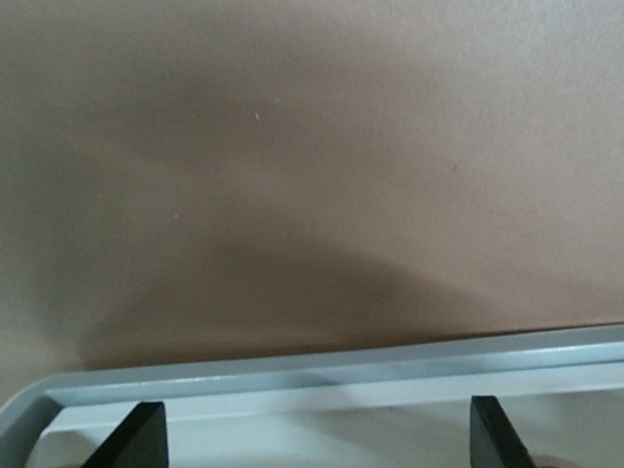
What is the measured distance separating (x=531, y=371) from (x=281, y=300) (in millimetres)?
95

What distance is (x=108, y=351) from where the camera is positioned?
0.226 meters

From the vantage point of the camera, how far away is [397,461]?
0.192 meters

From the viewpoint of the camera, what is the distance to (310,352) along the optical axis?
0.693 feet

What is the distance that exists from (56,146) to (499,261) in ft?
0.535

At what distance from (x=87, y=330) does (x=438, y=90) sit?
17.0cm

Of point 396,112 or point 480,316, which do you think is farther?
point 480,316

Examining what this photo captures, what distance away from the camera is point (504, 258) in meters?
0.181

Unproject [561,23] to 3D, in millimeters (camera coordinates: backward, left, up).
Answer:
(-147, -75, 63)

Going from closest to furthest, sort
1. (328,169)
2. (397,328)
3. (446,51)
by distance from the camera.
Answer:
(446,51) < (328,169) < (397,328)

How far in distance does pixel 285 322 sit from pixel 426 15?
0.405ft

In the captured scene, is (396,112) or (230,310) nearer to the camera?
(396,112)

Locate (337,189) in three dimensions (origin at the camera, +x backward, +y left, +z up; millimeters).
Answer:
(-180, -9, 16)

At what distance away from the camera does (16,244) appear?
0.210m

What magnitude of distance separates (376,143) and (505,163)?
1.72 inches

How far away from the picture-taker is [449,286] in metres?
0.189

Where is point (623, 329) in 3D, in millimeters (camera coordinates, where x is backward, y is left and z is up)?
(-180, -113, -35)

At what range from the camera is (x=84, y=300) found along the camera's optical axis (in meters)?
0.217

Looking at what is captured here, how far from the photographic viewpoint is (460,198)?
17.4cm

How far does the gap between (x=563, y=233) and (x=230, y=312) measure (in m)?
0.128

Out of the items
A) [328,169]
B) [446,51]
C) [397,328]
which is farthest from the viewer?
[397,328]

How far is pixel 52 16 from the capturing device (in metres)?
0.170

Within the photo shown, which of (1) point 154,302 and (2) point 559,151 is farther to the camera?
(1) point 154,302
